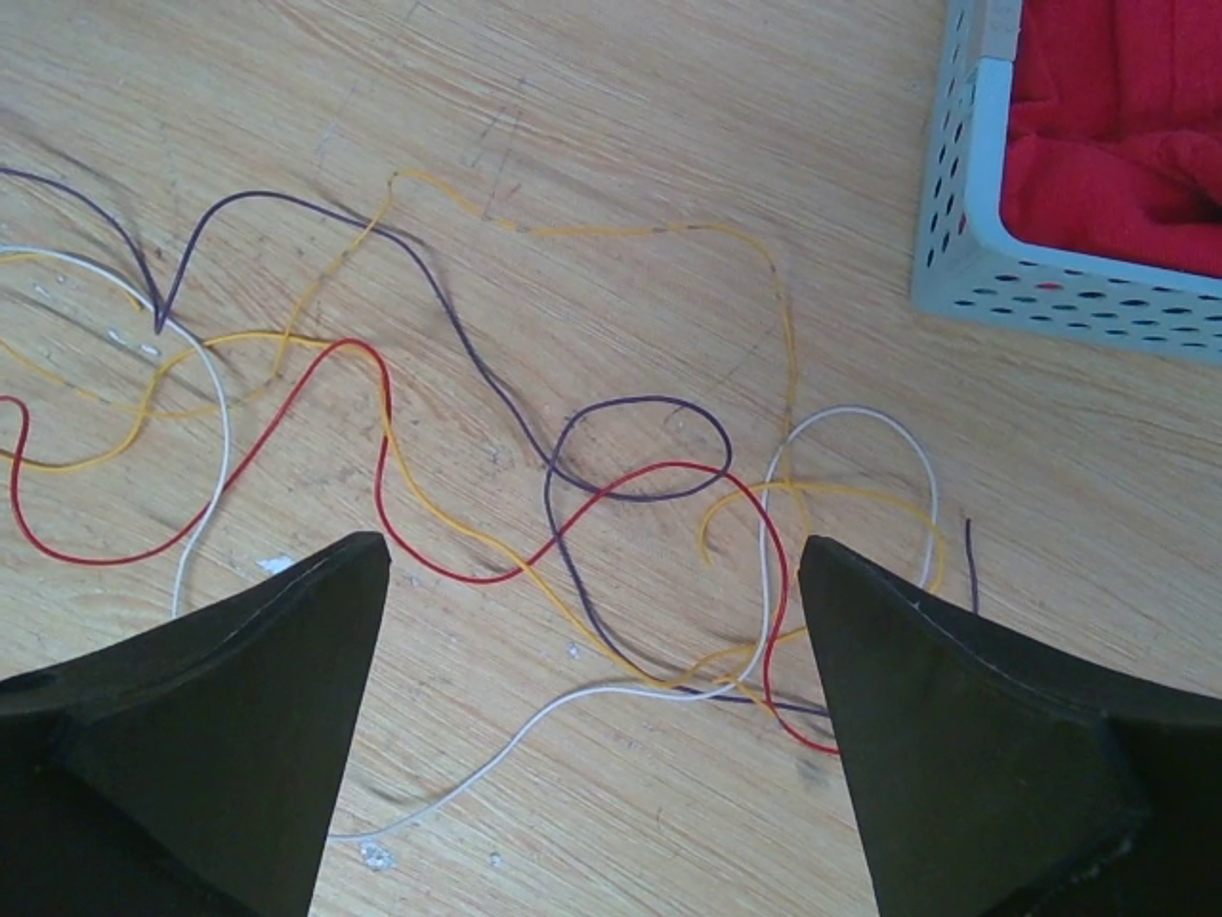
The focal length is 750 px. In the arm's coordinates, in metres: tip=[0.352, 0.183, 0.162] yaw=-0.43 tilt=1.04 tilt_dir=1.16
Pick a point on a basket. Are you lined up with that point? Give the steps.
Basket: at (974, 272)
Spot straight below the gripper: (623, 569)
Gap right in the picture ~ 0.125 m
Gap up in the picture ~ 0.100 m
Picture right, in the arm's axes = (cos(yaw), sin(yaw)) = (cos(-0.43), sin(-0.43)) = (0.909, -0.417)
Picture up, in the arm's axes = (-sin(yaw), cos(yaw)) = (0.417, 0.909)
Move = gap right * picture right + gap up * picture up = 0.125 * (0.909, -0.417) + 0.100 * (0.417, 0.909) = (0.155, 0.039) m
New position = tip + move = (0.352, 0.183) + (0.155, 0.039) = (0.507, 0.222) m
Length of the move = sqrt(0.155**2 + 0.039**2) = 0.160 m
Lined up (within 0.02 m)? 0.160 >= 0.02, so no
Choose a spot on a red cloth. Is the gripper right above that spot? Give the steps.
Red cloth: at (1114, 153)
Spot straight below the gripper: (623, 569)
Gap right in the picture ~ 0.172 m
Gap up in the picture ~ 0.141 m
Picture right, in the arm's axes = (cos(yaw), sin(yaw)) = (cos(-0.43), sin(-0.43)) = (0.909, -0.417)
Picture up, in the arm's axes = (-sin(yaw), cos(yaw)) = (0.417, 0.909)
Move = gap right * picture right + gap up * picture up = 0.172 * (0.909, -0.417) + 0.141 * (0.417, 0.909) = (0.215, 0.056) m
New position = tip + move = (0.352, 0.183) + (0.215, 0.056) = (0.567, 0.239) m
Length of the move = sqrt(0.215**2 + 0.056**2) = 0.222 m
Lined up (within 0.02 m)? 0.222 >= 0.02, so no
